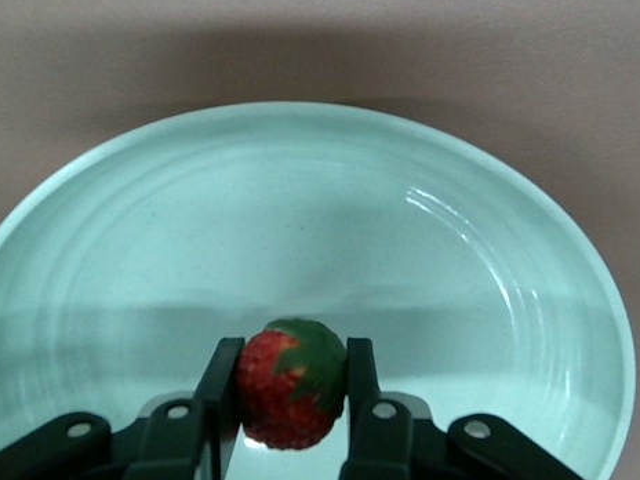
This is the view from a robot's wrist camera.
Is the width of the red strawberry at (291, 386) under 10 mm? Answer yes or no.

no

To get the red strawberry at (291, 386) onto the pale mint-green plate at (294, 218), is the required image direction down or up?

up

